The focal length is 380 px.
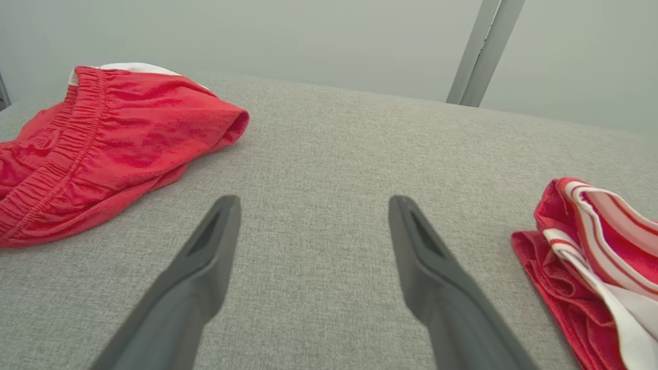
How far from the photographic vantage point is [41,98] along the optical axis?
1.189 ft

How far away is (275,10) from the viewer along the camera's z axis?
2.269ft

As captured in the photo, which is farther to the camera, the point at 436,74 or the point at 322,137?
the point at 436,74

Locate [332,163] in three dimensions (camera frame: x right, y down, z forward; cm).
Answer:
(0.3, -1.8, 31.3)

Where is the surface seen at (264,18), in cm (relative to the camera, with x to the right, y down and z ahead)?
(-12.2, -31.6, 70.0)

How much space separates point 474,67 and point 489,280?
0.640 metres

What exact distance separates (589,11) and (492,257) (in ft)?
2.293

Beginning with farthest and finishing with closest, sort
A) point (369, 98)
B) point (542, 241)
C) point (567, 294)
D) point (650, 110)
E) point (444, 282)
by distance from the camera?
1. point (650, 110)
2. point (369, 98)
3. point (542, 241)
4. point (567, 294)
5. point (444, 282)

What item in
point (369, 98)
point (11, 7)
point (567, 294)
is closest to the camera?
point (567, 294)

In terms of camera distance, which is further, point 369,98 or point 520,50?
point 520,50

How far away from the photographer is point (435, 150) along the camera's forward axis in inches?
14.14

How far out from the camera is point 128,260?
208 mm

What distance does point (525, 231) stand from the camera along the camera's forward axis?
0.870 feet

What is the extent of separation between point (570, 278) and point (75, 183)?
11.76 inches

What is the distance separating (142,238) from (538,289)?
9.64 inches

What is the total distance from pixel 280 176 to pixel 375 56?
1.777ft

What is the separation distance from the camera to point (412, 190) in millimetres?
300

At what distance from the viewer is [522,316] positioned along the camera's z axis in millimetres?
225

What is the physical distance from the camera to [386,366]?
18.9 centimetres

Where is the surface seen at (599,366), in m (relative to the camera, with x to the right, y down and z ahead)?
(0.140, 0.094, 0.199)

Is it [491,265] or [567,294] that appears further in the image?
[491,265]

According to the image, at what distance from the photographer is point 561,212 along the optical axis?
24.2cm

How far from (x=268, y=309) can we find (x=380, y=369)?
0.064m
